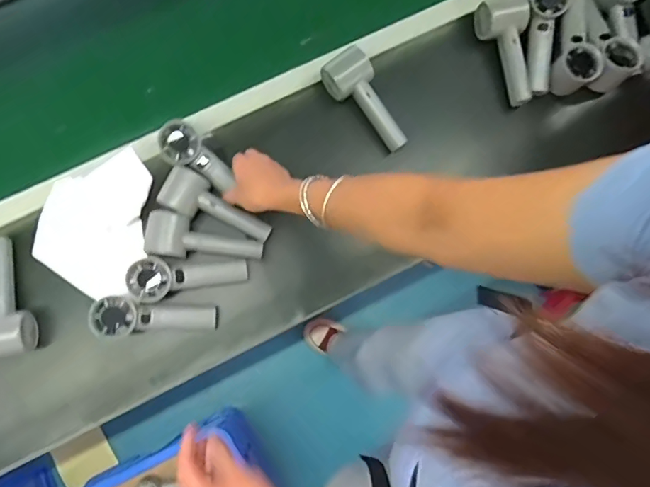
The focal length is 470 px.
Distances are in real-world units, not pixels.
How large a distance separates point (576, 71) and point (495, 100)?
108 mm

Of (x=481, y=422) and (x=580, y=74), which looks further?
(x=580, y=74)

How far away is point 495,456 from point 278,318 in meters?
0.464

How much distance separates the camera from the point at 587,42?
0.713 metres

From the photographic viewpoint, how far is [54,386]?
0.624 meters

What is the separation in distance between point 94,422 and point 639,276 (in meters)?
0.674

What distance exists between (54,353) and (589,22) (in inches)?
35.43

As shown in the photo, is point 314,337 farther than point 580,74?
Yes

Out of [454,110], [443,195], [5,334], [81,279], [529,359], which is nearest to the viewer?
[529,359]

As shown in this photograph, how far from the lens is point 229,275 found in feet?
2.093

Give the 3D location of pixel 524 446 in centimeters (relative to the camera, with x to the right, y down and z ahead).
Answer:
(8.7, 8.9, 21.5)

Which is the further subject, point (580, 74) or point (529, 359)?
point (580, 74)

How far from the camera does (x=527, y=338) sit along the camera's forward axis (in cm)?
23.1

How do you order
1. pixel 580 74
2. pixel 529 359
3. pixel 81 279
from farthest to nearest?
pixel 580 74 > pixel 81 279 > pixel 529 359

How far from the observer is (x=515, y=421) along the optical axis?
0.222 meters

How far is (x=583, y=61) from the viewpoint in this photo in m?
0.720

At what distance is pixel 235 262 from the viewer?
640 mm

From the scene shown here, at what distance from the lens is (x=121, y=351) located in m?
0.640

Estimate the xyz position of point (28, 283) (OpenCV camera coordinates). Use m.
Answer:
(-0.413, 0.056, 0.617)

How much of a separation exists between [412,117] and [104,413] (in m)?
0.675

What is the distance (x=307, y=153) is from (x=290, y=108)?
0.072 m

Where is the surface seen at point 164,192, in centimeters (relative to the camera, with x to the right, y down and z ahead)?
(-21.5, -6.8, 61.0)

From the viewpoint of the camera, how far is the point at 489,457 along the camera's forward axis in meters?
0.228
